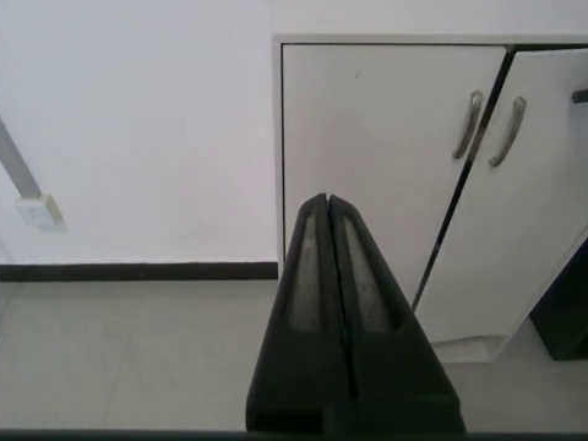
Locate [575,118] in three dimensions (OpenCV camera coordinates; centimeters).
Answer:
(36.5, -13.3, 51.8)

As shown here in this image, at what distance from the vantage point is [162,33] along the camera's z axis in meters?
0.707

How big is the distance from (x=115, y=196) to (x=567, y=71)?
2.939 ft

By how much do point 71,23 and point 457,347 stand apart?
42.49 inches

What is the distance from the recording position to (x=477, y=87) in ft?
1.562

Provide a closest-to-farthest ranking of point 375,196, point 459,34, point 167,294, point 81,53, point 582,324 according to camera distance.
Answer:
point 459,34
point 375,196
point 81,53
point 582,324
point 167,294

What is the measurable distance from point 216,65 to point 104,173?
37.2 centimetres

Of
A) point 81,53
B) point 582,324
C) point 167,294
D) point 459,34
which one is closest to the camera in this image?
point 459,34

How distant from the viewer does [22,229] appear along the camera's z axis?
1.021m

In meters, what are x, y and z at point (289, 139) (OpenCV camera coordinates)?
(-0.005, -0.103, 0.508)

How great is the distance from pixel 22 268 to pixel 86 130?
542 mm

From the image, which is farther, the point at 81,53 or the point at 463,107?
the point at 81,53

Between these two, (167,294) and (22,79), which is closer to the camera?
(22,79)

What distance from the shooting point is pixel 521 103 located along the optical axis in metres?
0.493

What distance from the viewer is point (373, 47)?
0.437 m

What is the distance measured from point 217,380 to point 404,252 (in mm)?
572

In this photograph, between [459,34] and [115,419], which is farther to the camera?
[115,419]

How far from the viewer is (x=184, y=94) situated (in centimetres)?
78.2

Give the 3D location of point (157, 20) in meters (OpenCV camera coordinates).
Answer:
(-0.235, -0.344, 0.692)

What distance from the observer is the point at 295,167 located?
53.9cm

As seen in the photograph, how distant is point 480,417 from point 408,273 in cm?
47.2

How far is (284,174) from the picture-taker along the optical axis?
547mm

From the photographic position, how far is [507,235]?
66.9cm
